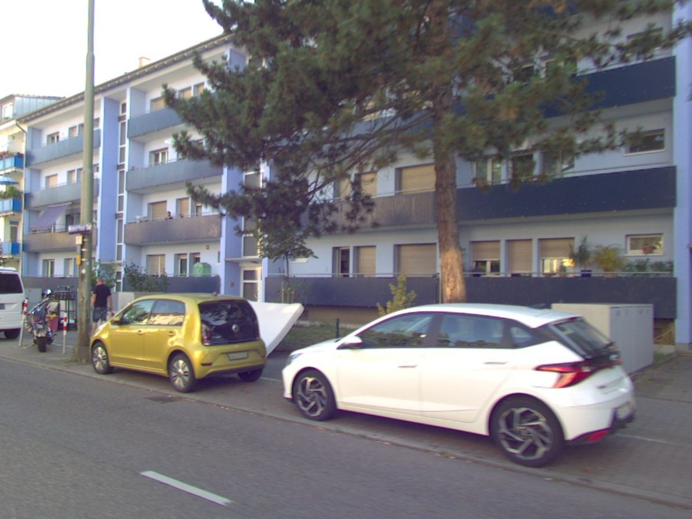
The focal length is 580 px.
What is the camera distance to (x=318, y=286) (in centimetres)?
2197

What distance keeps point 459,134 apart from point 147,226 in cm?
2220

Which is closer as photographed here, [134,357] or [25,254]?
[134,357]

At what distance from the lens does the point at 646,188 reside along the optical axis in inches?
643

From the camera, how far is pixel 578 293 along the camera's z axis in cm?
1710

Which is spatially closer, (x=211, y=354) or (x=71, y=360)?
(x=211, y=354)

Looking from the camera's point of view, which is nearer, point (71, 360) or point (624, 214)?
point (71, 360)

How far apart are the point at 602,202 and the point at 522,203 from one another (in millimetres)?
2064

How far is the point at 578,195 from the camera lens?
1724 centimetres

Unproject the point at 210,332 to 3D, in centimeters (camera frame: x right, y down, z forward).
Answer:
(-208, 108, 869)

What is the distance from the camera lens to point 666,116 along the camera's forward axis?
17.3 meters

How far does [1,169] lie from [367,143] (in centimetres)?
3483

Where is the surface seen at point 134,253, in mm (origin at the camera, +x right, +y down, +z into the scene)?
(-11313, -303, 29890)

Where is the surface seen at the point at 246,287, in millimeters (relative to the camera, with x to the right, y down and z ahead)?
(-4554, 1263, 26175)

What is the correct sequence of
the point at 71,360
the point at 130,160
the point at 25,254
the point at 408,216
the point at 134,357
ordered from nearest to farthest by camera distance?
the point at 134,357, the point at 71,360, the point at 408,216, the point at 130,160, the point at 25,254

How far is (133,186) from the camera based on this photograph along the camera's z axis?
29.1 metres

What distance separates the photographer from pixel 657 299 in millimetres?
16084

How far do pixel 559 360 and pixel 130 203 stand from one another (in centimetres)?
2775

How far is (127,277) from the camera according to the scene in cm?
2939

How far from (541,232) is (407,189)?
5006mm

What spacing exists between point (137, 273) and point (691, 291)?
2413cm

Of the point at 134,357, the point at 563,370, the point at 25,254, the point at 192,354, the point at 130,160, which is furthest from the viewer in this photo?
the point at 25,254

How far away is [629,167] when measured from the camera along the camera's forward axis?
17648mm
